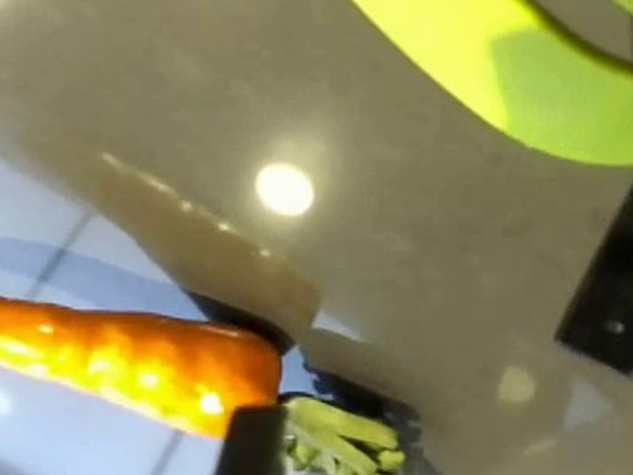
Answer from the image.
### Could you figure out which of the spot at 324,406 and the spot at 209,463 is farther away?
spot at 209,463

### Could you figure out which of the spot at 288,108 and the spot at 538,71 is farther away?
spot at 288,108

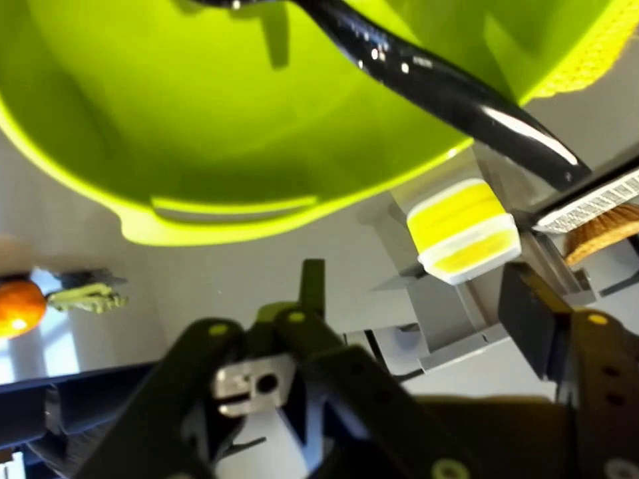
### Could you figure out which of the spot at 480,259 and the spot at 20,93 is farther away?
spot at 480,259

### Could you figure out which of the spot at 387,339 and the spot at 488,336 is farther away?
spot at 387,339

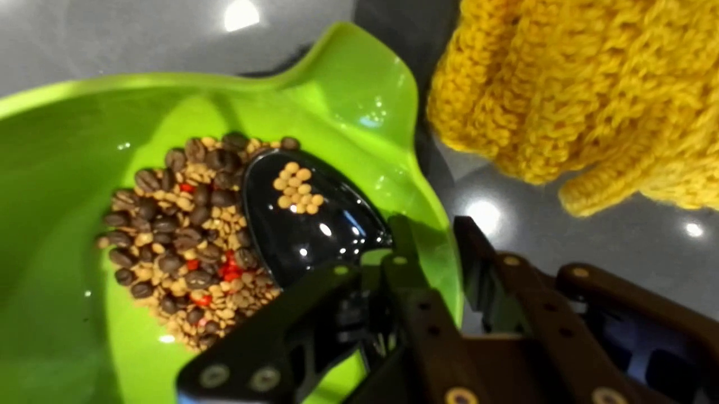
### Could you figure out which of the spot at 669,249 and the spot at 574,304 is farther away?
spot at 669,249

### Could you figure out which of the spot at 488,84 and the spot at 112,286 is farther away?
spot at 112,286

